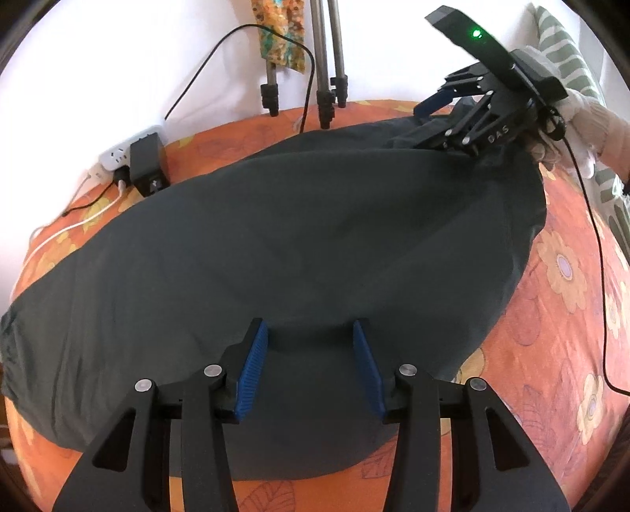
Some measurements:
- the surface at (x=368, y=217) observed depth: 14.1 cm
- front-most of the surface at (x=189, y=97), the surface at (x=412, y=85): the surface at (x=189, y=97)
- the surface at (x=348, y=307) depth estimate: 11.7 cm
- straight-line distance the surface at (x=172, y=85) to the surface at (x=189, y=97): 3.2 cm
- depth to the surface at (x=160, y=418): 5.2 cm
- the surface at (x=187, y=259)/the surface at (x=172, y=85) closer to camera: the surface at (x=187, y=259)
